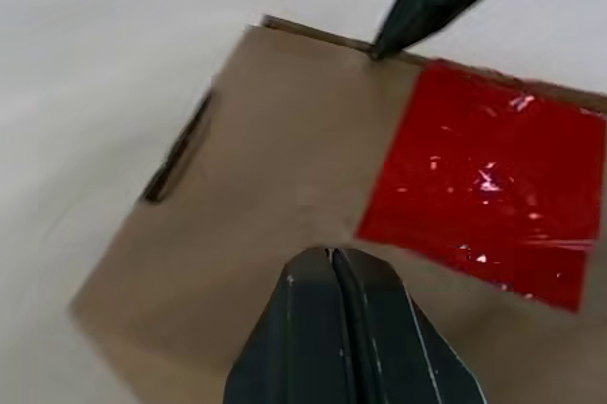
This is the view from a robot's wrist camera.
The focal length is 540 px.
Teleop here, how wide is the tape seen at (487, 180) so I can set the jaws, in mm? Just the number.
44

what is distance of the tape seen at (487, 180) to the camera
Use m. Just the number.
0.111

